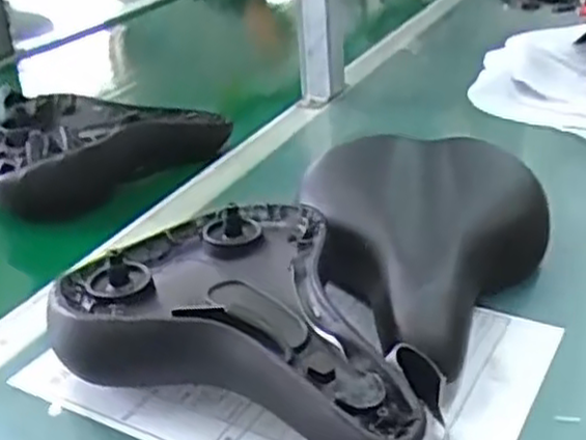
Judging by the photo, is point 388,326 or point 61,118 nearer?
point 388,326

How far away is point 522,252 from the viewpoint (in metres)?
0.565

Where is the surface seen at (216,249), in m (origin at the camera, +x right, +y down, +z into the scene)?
(-0.052, 0.020, 0.536)

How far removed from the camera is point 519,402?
466 mm

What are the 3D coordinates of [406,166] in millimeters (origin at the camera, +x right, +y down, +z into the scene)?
(87, -41, 601)

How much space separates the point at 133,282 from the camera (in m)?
0.497

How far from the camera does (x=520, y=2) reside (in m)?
1.290

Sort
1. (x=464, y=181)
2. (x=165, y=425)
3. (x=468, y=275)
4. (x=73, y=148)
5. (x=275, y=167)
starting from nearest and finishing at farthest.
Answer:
(x=165, y=425) < (x=468, y=275) < (x=464, y=181) < (x=73, y=148) < (x=275, y=167)

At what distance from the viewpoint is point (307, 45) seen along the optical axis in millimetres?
905

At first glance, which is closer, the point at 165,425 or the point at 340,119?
the point at 165,425

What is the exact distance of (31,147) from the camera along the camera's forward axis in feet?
2.330

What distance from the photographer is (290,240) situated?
532mm

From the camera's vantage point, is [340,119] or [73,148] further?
[340,119]

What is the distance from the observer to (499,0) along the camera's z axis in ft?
4.155

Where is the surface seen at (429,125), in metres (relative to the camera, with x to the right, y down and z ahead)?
(0.159, -0.110, 0.911)

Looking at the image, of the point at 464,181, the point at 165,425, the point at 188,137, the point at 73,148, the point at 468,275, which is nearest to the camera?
the point at 165,425

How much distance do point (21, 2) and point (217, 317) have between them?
7.691 ft

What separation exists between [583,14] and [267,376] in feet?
3.480

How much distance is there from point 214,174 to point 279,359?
335mm

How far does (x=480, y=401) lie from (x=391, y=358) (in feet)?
0.233

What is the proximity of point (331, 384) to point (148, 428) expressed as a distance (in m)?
0.112

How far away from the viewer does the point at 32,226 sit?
0.727 m

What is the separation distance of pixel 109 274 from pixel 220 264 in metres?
0.073
